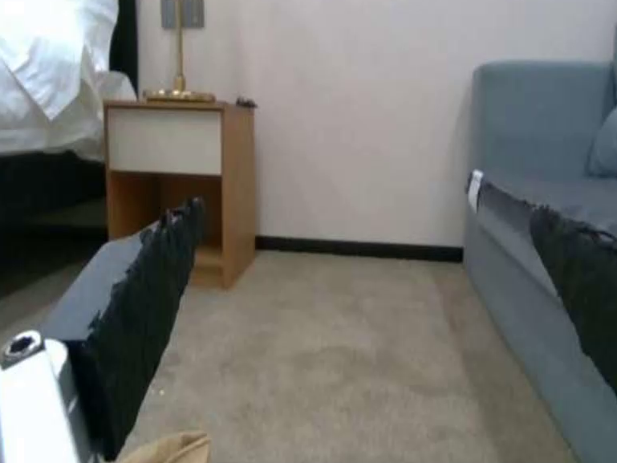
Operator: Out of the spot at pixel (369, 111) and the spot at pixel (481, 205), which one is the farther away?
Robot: The spot at pixel (369, 111) is deeper.
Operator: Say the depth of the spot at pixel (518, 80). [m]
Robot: Roughly 1.27 m.
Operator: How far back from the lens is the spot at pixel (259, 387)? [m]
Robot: Around 0.81 m.
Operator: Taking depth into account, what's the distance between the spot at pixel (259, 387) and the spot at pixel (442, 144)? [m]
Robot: approx 1.02 m
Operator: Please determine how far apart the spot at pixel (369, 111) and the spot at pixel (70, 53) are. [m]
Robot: Somewhere around 0.97 m.
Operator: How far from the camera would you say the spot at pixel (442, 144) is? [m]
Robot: 1.46 m from the camera.
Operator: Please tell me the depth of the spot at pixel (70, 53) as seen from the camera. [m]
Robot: About 1.05 m from the camera.
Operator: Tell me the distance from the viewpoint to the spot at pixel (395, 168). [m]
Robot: It's about 1.50 m away.
